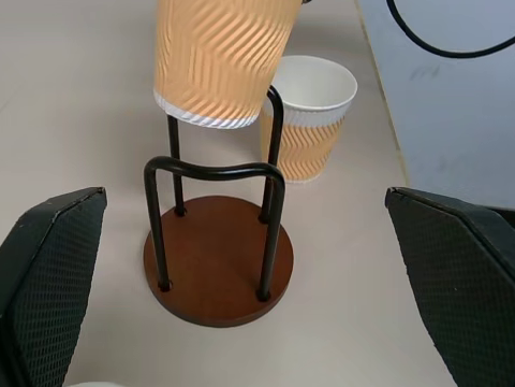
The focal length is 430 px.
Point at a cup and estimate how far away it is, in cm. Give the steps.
Position in the image: (318, 89)
Edge pixels: (314, 57), (314, 177)
Apparent size = 177 - 57 = 120 px
Real size ≈ 9.7 cm
Depth = focal length × real size / apparent size = 430 × 9.7 / 120 = 34.8 cm
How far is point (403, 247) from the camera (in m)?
0.096
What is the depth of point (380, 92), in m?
0.435
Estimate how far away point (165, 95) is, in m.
0.217
